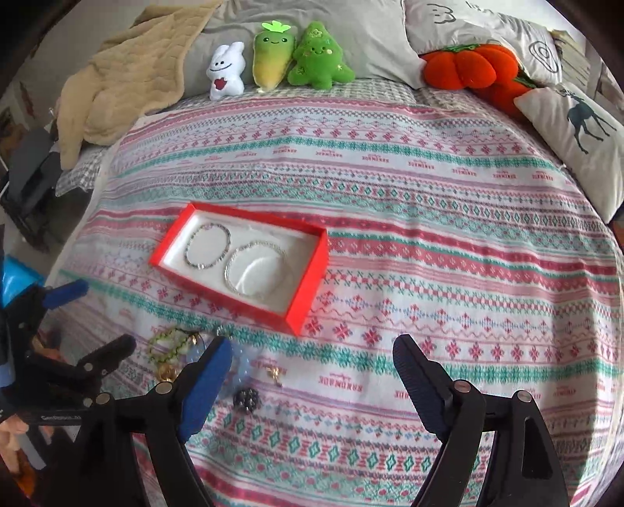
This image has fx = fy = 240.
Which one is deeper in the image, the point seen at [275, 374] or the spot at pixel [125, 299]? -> The spot at pixel [125, 299].
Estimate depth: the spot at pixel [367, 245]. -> 260 millimeters.
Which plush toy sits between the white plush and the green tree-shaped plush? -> The yellow one with green leaves on top
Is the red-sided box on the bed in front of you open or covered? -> It is open, with its white inside visible.
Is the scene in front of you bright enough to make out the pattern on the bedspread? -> Yes, the bed is brightly lit and the pattern is easy to make out.
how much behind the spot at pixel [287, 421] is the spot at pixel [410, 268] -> 51 millimeters.
